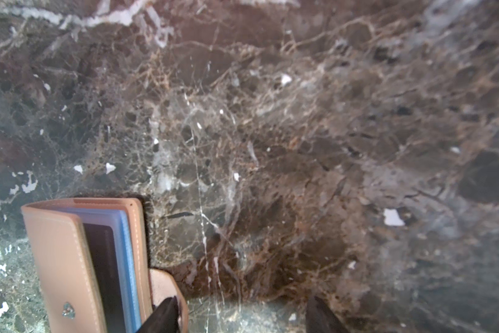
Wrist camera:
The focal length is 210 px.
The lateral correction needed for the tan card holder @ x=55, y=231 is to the left.
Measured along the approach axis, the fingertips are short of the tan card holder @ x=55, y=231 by 2.3 cm.
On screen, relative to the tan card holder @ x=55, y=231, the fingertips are lower.
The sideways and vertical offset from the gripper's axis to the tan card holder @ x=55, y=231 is 9.6 cm to the left and 2.2 cm up.
